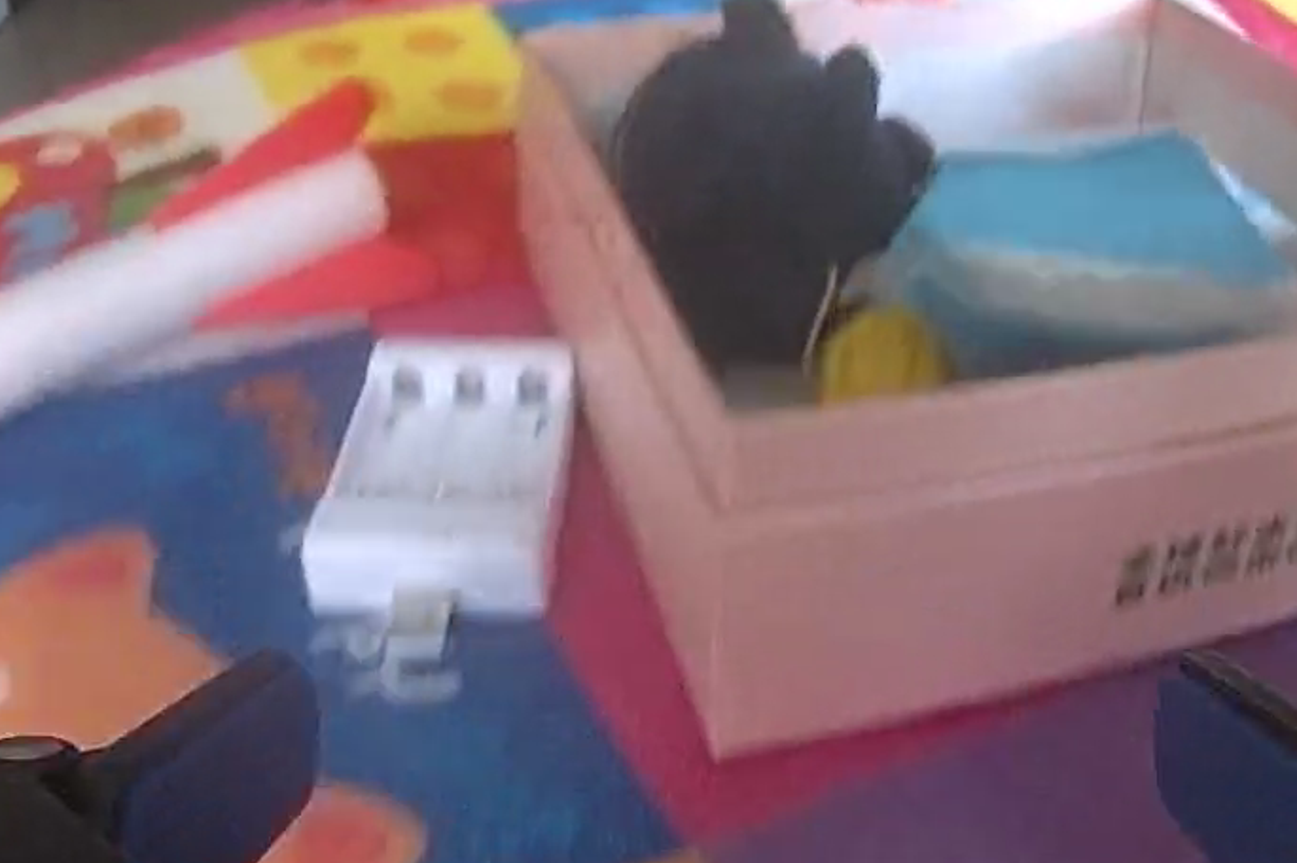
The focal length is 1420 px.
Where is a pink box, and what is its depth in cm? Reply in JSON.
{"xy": [1106, 483], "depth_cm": 22.9}
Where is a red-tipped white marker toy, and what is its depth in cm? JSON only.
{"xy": [103, 332], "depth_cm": 32.5}
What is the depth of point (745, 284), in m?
0.317
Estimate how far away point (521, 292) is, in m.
0.381
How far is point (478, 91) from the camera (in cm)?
48.6
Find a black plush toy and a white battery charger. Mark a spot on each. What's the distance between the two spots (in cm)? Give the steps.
Black plush toy: at (765, 180), depth ≈ 31.7 cm
White battery charger: at (453, 474), depth ≈ 28.7 cm
Gap across the image ≈ 9.0 cm
Depth gap = 31.7 − 28.7 = 3.0 cm
Straight-line distance = √(gap across the image² + depth gap²) = √(9.0² + 3.0²) = 9.5 cm
